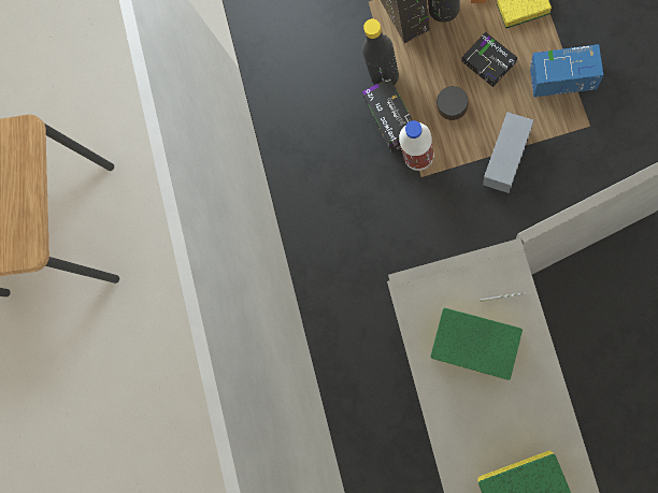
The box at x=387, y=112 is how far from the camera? 4.8 ft
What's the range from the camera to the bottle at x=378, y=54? 4.6 ft
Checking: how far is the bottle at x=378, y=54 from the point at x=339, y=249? 1.3 ft
